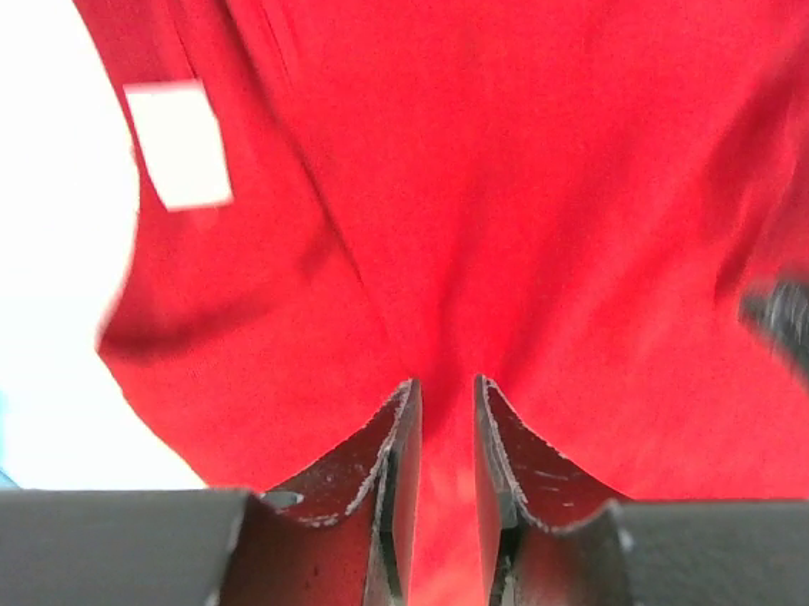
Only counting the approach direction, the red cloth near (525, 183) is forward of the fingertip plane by 9 cm.
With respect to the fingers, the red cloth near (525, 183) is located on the right.
